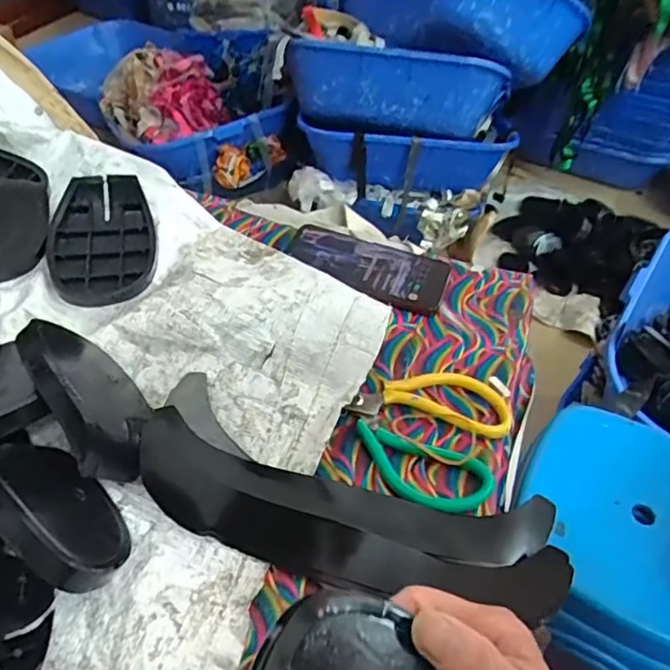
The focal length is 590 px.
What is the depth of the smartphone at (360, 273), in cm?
58.3
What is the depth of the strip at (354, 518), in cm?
39.5
